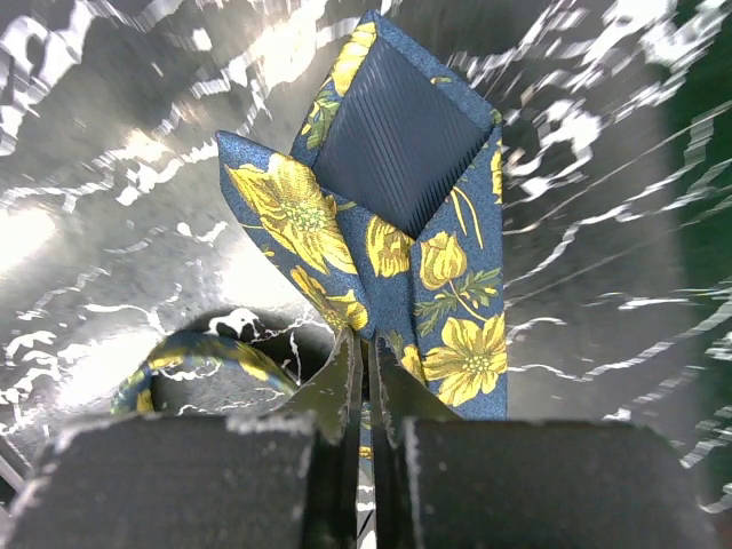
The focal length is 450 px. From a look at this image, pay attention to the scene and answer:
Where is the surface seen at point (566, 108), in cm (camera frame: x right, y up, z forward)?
(8.8, 7.6, 19.8)

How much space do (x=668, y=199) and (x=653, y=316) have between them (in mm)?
59

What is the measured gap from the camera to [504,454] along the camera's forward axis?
0.032 m

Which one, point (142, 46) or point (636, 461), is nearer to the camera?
point (636, 461)

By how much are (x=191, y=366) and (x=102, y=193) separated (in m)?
0.106

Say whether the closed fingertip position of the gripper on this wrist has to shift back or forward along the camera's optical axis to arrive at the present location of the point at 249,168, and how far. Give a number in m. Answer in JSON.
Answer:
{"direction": "back", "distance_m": 0.032}

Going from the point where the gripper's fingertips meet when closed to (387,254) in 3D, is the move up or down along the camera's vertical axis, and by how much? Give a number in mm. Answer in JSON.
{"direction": "up", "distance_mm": 27}

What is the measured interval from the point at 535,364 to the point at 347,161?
165mm

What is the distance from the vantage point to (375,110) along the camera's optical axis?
129mm

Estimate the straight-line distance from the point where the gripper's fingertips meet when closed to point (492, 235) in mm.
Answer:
55

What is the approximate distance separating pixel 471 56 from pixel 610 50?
0.192 feet

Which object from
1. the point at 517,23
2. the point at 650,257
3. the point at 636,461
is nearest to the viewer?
the point at 636,461

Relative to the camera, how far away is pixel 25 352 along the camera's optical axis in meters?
0.269

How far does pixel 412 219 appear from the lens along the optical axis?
14.0 centimetres

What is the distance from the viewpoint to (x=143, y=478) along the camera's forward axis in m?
0.031

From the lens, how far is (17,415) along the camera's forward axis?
285 millimetres

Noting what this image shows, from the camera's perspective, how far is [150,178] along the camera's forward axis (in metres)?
0.226

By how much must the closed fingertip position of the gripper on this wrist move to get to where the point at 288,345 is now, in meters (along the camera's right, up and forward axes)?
(-0.044, -0.018, 0.101)

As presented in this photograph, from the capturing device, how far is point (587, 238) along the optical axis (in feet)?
0.708

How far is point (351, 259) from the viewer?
125mm

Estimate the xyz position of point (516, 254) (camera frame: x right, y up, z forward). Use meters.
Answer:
(0.072, 0.012, 0.221)

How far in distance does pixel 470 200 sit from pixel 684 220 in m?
0.134

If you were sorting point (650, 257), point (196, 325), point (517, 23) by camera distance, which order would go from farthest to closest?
point (196, 325) > point (650, 257) > point (517, 23)

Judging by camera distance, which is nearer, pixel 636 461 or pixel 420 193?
pixel 636 461

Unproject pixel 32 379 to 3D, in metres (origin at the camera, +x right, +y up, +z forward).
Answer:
(-0.210, -0.062, 0.275)

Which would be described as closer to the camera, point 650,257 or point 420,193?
point 420,193

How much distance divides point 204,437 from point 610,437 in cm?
3.0
